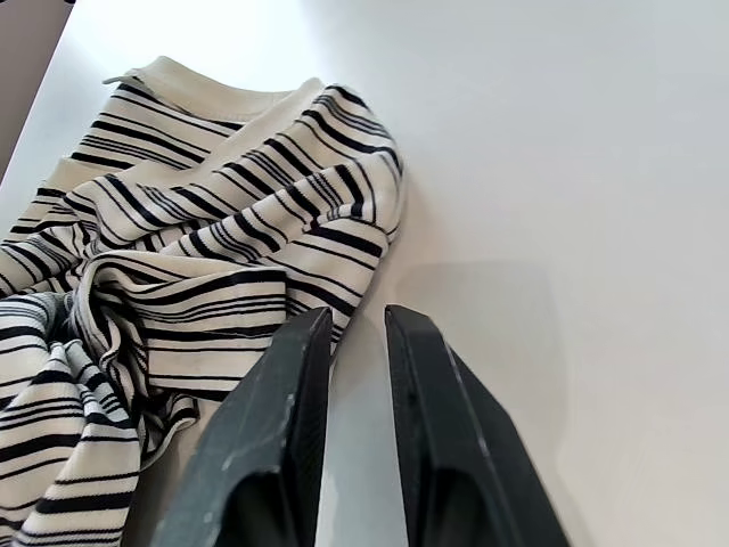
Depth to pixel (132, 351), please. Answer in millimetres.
From the lens, pixel (132, 351) is about 128 mm away.
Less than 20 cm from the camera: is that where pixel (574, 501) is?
Yes.
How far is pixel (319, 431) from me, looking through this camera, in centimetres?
The estimated depth of pixel (319, 431) from the camera is 7.8 cm.
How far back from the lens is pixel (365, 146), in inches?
Relative to the camera, pixel (365, 146) sits at a depth of 5.5 in.
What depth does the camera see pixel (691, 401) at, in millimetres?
From where the picture was taken, pixel (691, 401) is about 87 mm away.
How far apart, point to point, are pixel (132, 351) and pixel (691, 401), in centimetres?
Measured point to point, pixel (132, 351) and pixel (691, 401) are 17.4 cm apart.
